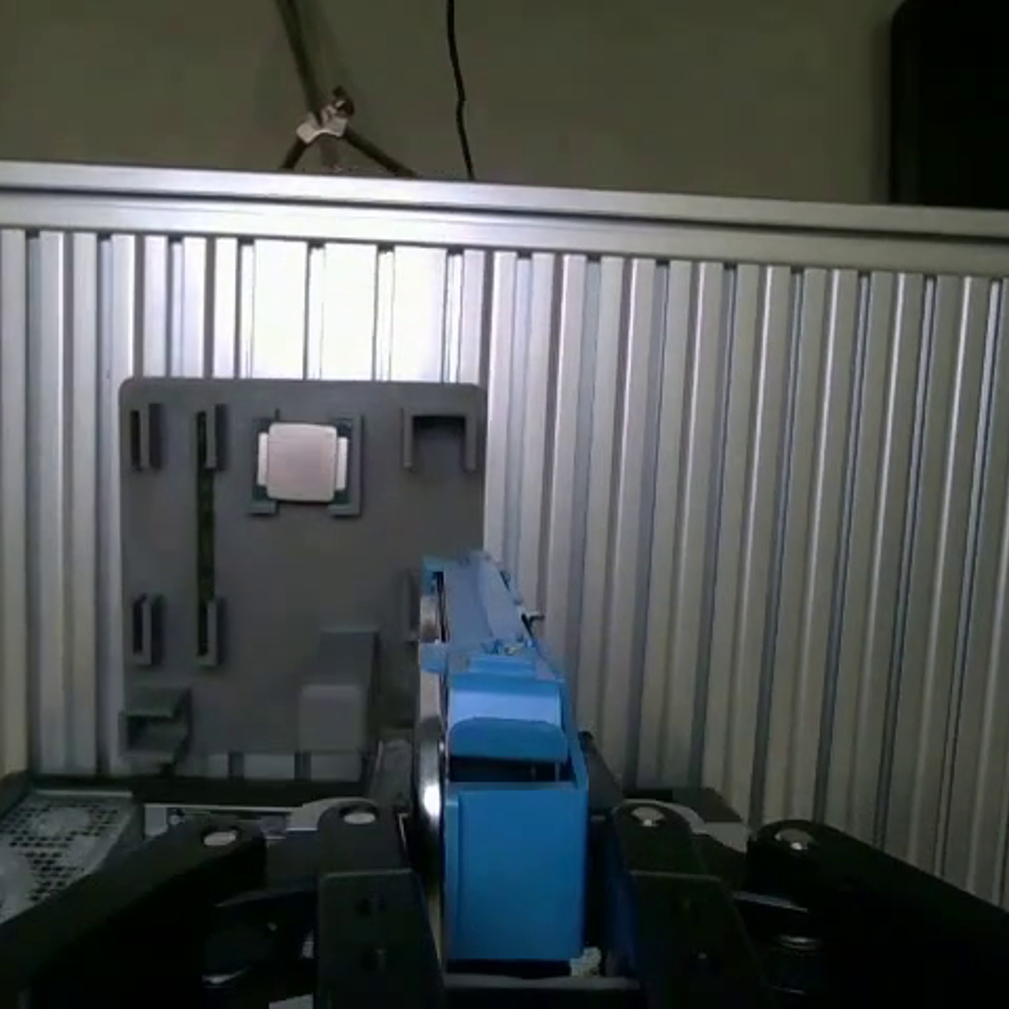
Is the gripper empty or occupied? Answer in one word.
Occupied

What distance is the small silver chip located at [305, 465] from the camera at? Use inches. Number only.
18.0

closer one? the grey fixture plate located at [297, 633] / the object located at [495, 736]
object located at [495, 736]

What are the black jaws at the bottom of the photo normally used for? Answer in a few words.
Gripping and holding objects

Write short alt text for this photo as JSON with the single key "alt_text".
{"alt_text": "A black robot gripper holds a blue object in front of a grey plate with slots and a ridged metal panel."}

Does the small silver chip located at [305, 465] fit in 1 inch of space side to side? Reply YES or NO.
NO

